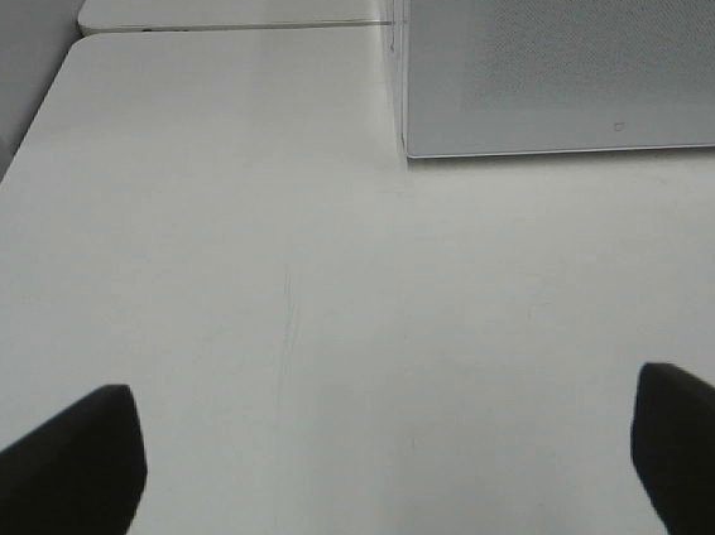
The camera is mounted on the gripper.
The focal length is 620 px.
### how far ahead of the gripper tips is the microwave at (502, 72) along its axis
Give it in centimetres. Number only.
38.9

### Must the jaws be moved left so they line up with the microwave at (502, 72)?
nope

### Need the vertical delta between the gripper's pointing axis and the microwave at (502, 72) in gripper coordinates. Give it in centimetres. Number only. Count up as positive.
+4.2

